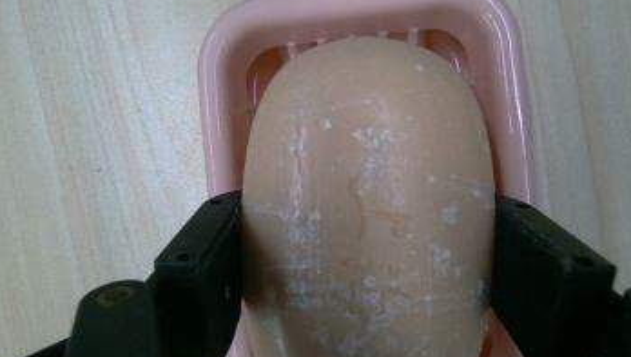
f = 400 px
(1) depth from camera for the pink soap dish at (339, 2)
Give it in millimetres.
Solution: 103 mm.
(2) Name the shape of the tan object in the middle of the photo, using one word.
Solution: Oval
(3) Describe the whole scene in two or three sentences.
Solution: A tan bar of soap with white flecks on its surface sits in a pink plastic dish on a light wood-grain surface. Two black gripper fingers are positioned on either side of the bar.
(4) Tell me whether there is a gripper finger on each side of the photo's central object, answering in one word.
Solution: Yes
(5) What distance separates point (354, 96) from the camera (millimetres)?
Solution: 75 mm.
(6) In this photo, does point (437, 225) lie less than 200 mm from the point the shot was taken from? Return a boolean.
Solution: True
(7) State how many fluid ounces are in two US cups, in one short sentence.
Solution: Two US cups contain 16 US fluid ounces.
